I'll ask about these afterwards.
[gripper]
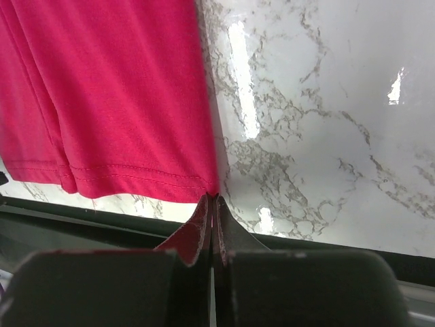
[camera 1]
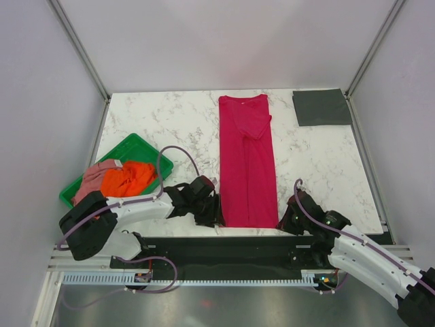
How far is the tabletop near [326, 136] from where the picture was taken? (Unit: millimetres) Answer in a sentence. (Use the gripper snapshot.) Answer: It's 113 millimeters away.
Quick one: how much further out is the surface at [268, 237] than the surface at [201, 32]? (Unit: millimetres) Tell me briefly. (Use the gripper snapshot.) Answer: About 39 millimeters further away.
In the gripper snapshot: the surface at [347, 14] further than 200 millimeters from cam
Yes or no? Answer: no
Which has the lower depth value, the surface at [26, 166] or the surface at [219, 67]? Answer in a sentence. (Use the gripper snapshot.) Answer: The surface at [219, 67] is closer to the camera.
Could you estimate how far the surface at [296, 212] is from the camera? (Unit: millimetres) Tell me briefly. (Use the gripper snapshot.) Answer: 137 millimeters, roughly.
